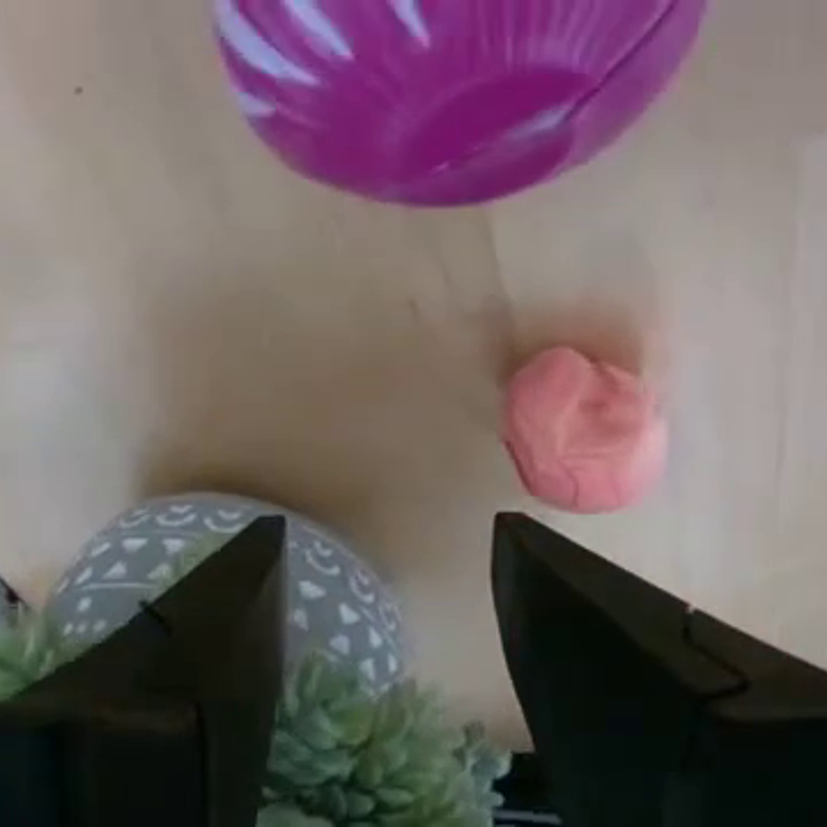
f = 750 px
lateral correction for the small pink produce ball at column 584, row 426	right
fingertips to the small pink produce ball at column 584, row 426 along approach axis (centimetres)	3.5
